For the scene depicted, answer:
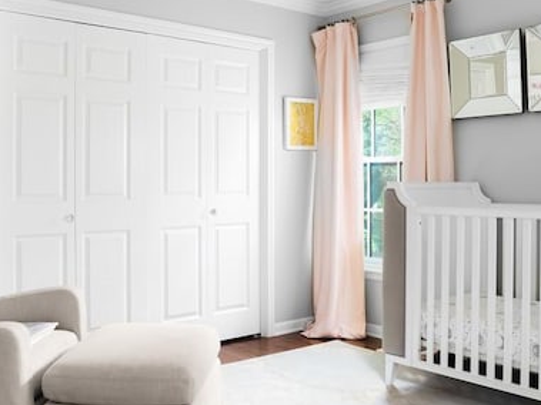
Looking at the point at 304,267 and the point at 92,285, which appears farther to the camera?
the point at 304,267

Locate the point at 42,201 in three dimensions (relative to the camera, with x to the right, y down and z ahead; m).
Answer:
(-1.24, -0.01, 3.52)

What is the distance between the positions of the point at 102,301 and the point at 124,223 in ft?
1.54

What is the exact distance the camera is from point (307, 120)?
4.64m

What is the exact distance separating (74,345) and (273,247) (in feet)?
6.99

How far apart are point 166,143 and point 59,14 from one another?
3.17 ft

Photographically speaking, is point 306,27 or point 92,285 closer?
point 92,285

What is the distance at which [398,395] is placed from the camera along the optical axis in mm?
3180

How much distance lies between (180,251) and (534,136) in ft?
7.27

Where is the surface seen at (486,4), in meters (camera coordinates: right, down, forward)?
(1.25, -1.15, 3.67)

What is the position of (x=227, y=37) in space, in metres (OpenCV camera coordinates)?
(-0.28, -1.09, 4.21)

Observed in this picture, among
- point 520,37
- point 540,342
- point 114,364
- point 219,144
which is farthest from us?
point 219,144

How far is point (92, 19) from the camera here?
11.9ft

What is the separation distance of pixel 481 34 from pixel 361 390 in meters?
2.12

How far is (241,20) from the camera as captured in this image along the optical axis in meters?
4.28

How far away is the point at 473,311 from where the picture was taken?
2971 millimetres

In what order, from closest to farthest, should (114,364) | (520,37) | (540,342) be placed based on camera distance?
(114,364) → (540,342) → (520,37)

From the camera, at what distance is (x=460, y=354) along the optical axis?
9.98ft

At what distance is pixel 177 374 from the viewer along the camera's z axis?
7.25 feet

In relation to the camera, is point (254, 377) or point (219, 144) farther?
point (219, 144)

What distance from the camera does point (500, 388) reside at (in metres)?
2.86

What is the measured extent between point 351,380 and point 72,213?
179cm

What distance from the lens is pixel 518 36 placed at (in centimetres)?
345
